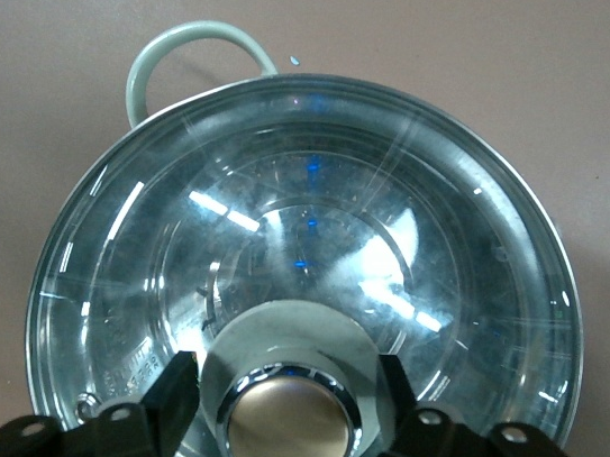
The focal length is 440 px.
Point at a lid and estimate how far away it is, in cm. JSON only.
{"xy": [327, 190], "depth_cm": 26.6}
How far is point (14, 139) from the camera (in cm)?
31.8
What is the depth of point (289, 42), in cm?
31.0
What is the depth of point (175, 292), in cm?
25.7
